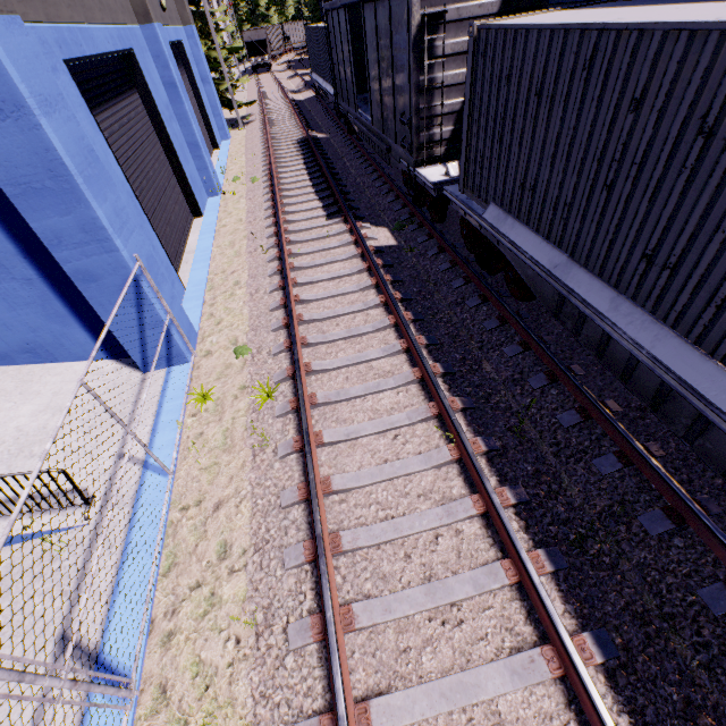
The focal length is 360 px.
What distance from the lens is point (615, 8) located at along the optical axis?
4.97 metres

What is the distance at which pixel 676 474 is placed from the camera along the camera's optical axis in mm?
4449

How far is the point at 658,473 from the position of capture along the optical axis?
4297mm

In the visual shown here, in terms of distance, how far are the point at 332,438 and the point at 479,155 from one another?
5.81m

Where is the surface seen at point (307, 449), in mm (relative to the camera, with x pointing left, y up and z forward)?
(760, -1198, 5012)

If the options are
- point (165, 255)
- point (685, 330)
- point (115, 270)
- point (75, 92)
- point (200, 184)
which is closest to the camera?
point (685, 330)

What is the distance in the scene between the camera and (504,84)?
5.59 m

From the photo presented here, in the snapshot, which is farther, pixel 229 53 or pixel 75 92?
pixel 229 53

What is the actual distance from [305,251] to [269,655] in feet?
28.1

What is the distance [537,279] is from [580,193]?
1417 millimetres

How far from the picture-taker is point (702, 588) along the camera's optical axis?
3652 mm

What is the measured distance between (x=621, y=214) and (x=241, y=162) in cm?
1816

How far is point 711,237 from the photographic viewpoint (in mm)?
3250

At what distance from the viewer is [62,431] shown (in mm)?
6000

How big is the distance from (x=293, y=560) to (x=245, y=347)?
416 cm

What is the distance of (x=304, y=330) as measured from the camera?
743cm

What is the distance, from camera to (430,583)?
3916mm

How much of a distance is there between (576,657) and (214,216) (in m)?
14.3

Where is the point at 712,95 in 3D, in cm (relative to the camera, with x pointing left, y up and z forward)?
(-290, 221, 301)

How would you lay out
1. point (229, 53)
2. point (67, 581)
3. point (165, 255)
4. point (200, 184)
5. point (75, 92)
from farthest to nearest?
1. point (229, 53)
2. point (200, 184)
3. point (165, 255)
4. point (75, 92)
5. point (67, 581)

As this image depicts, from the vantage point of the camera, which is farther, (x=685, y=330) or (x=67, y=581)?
(x=67, y=581)

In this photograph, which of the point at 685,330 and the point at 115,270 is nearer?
the point at 685,330

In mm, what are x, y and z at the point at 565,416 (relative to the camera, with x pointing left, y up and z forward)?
(-2926, -779, 5246)
